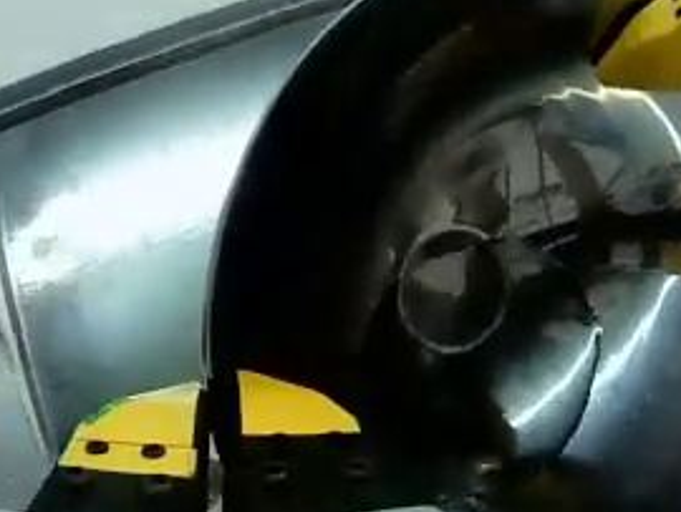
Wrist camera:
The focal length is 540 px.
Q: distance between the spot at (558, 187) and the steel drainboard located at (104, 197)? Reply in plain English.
The distance is about 23.3 centimeters.
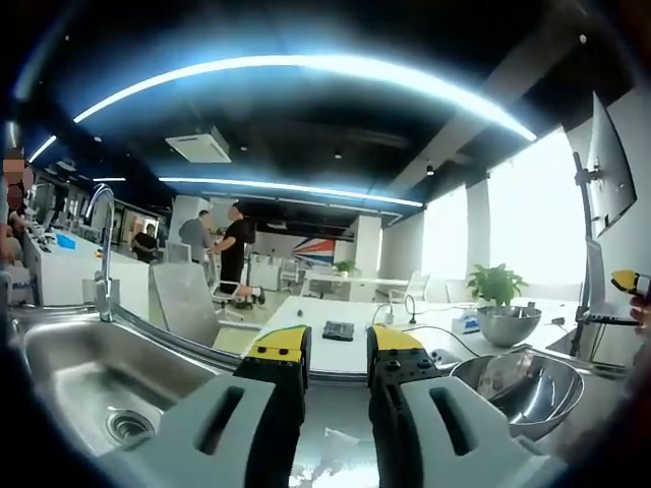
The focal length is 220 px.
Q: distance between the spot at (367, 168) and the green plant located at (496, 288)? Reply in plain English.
The distance is about 347.2 centimeters.
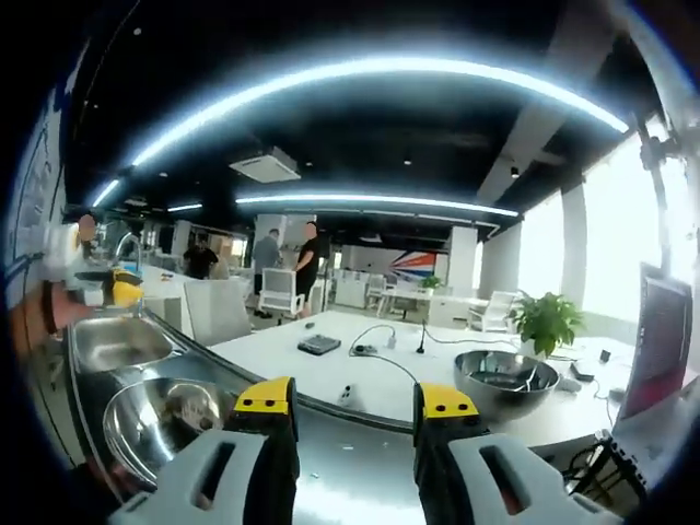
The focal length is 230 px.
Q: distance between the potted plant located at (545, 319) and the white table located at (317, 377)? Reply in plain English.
The distance is about 83.8 centimeters.
